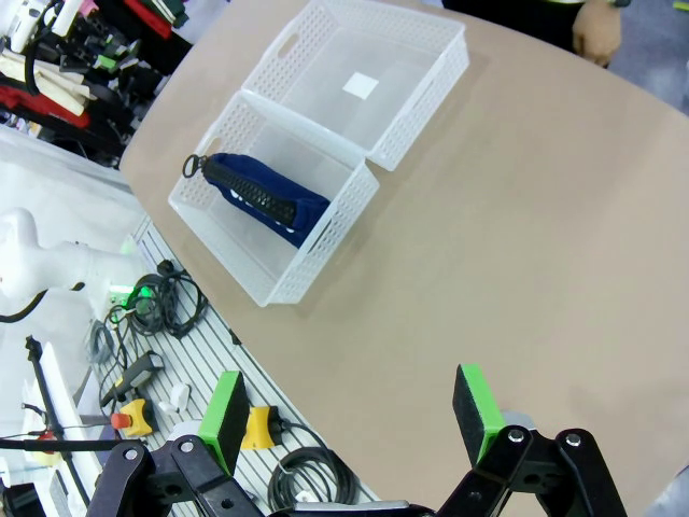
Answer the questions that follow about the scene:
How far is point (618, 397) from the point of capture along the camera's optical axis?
31.5cm

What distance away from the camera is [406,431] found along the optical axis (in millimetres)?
416

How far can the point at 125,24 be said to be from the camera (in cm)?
134.8

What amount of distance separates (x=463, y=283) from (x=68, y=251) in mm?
815

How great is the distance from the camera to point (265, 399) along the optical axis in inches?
26.91

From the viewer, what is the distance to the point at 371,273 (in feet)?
1.57

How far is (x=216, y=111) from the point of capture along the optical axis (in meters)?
0.70

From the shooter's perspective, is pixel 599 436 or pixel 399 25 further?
pixel 399 25

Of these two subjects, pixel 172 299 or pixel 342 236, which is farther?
pixel 172 299

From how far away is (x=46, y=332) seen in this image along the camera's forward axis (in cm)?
176.5

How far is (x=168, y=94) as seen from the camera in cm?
82.4

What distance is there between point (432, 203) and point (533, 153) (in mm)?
137

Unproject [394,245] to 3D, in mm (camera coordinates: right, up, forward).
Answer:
(61, 26, 471)

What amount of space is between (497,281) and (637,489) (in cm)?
28.8

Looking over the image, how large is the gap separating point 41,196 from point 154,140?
50.18 inches

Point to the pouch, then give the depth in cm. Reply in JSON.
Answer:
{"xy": [263, 195], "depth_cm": 46.6}

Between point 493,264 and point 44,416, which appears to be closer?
point 493,264

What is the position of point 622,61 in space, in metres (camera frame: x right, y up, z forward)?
(1.134, 0.834, 1.144)
